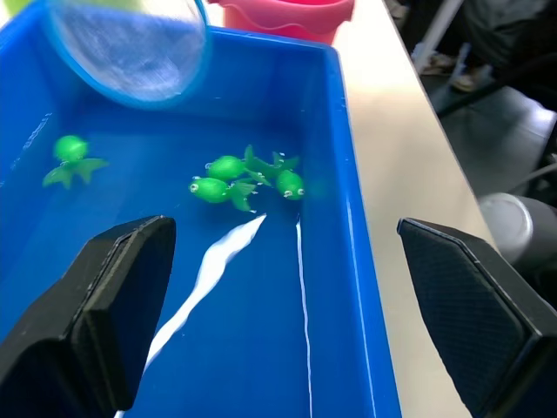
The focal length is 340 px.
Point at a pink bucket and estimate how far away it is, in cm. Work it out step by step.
Location: (287, 17)
Edge pixels: (223, 22), (342, 22)
Apparent size = 342 - 223 = 119 px
Actual size ~ 8.9 cm
Distance = focal length * actual size / apparent size = 340 * 8.9 / 119 = 25.4 cm
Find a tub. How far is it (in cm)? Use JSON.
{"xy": [348, 219], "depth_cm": 14.2}
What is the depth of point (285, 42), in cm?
21.2
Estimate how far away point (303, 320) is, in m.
0.17
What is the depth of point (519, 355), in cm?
5.6
